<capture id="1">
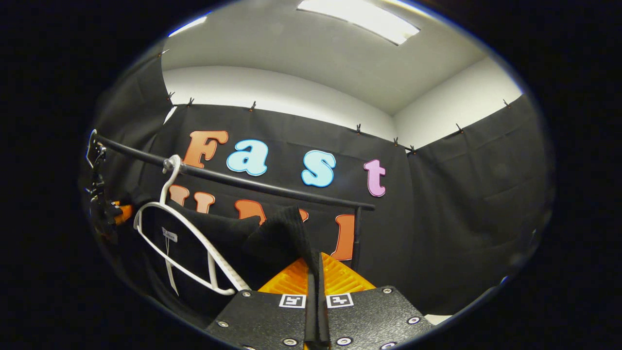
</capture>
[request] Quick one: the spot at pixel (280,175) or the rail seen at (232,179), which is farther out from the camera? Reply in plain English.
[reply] the spot at pixel (280,175)
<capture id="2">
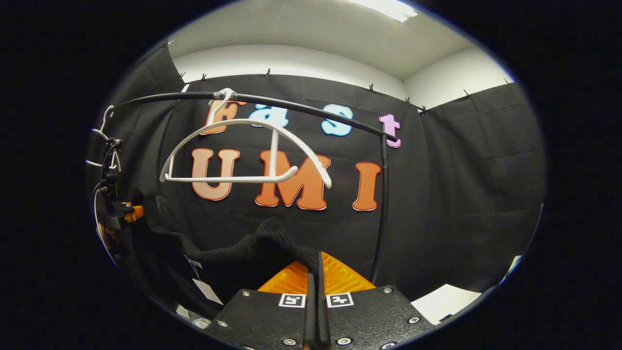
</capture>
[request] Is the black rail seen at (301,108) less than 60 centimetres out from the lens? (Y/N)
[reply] Y
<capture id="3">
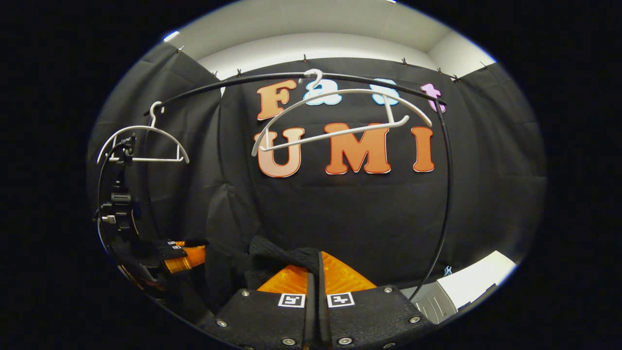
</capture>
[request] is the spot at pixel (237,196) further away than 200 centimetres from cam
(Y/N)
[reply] N
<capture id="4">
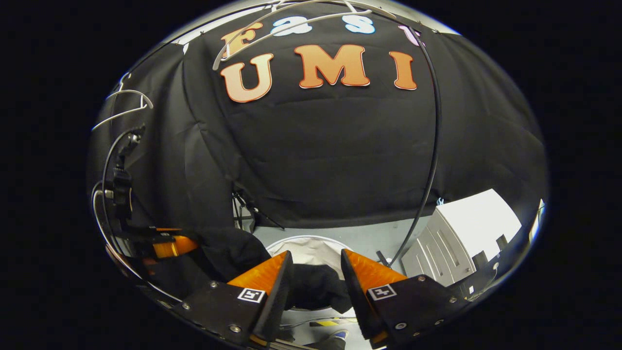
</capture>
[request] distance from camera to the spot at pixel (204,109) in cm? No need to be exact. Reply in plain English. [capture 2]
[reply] 76 centimetres.
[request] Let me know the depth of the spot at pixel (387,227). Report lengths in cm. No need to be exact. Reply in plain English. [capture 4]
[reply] About 116 centimetres.
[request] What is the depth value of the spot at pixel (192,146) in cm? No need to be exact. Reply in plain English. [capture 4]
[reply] The spot at pixel (192,146) sits about 73 centimetres away.
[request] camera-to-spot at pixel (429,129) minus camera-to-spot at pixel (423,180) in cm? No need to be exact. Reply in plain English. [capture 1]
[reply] The spot at pixel (429,129) is 49 centimetres farther back.
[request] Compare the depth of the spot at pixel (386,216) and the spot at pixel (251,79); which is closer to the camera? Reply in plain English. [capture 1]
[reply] That would be the spot at pixel (386,216).
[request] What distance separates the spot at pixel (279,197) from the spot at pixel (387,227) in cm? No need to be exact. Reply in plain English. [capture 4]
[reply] Approximately 93 centimetres.
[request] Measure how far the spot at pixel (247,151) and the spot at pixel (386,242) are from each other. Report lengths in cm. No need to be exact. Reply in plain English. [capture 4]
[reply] Just about 125 centimetres.
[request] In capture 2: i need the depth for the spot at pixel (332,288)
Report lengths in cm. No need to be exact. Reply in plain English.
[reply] Estimated at 8 centimetres.
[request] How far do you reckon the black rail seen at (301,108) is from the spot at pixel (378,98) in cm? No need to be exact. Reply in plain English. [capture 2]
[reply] About 104 centimetres, straight-line.
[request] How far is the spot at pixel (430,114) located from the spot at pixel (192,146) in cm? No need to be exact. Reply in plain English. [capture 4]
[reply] Just about 151 centimetres.
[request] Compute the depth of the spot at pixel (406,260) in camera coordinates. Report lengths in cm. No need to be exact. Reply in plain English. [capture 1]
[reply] Roughly 86 centimetres.
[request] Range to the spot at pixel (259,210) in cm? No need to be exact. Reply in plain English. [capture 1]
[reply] Depth: 75 centimetres.
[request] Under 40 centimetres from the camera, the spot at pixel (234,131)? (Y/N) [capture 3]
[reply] N
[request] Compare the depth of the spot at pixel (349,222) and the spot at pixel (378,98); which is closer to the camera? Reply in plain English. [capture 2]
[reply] The spot at pixel (349,222), it seems.
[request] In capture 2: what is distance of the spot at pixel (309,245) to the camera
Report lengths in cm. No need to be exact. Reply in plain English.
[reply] About 76 centimetres from the camera.
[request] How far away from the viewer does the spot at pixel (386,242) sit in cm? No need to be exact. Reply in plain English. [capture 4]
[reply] It's 103 centimetres away.
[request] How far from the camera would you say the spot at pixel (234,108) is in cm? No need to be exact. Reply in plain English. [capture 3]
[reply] 93 centimetres.
